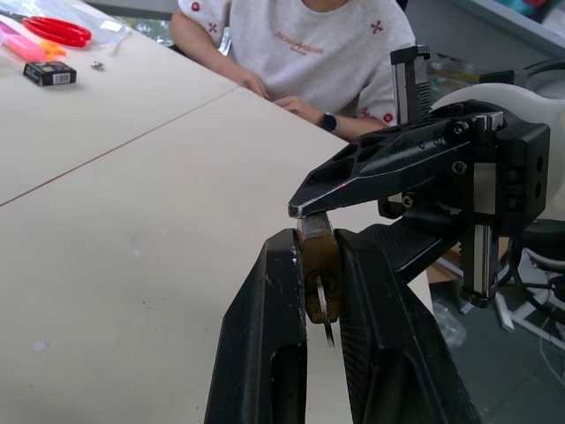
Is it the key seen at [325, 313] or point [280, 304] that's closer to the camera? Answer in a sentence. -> In the depth comparison of the key seen at [325, 313] and point [280, 304], the closer one is point [280, 304].
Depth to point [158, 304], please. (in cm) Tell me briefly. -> Point [158, 304] has a depth from the camera of 23.3 centimetres.
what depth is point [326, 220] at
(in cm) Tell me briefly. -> In camera coordinates, point [326, 220] has a depth of 9.7 centimetres.
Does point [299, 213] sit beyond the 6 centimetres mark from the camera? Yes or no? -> Yes.
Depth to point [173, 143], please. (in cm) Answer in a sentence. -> From the viewpoint of this photo, point [173, 143] is 38.6 centimetres away.
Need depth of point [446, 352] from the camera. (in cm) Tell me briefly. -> Point [446, 352] has a depth from the camera of 6.0 centimetres.
